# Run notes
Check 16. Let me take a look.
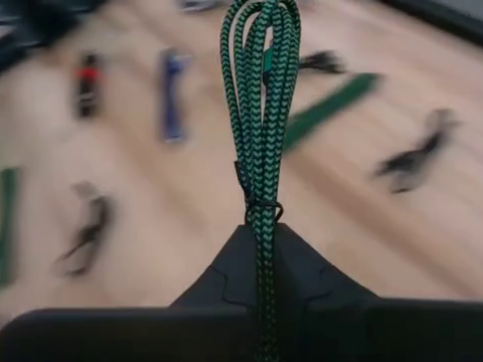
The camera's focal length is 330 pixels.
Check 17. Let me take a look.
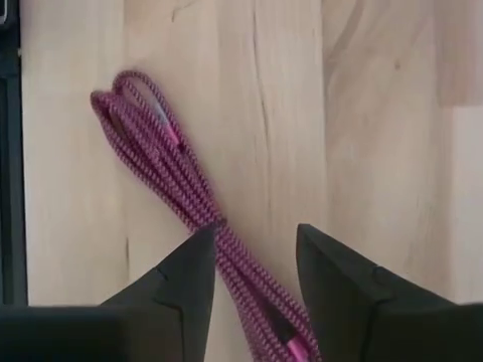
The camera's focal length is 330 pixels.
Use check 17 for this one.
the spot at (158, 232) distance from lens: 156 mm
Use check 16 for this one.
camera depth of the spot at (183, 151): 411 mm
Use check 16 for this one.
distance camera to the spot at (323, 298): 61 mm
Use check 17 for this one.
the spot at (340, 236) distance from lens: 146 mm
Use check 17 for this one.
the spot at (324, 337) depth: 84 mm
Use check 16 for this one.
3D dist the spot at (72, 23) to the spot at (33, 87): 137 mm
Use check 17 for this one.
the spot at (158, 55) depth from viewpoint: 154 mm
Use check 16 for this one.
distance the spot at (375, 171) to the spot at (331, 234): 86 mm
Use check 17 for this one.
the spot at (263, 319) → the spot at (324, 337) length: 60 mm
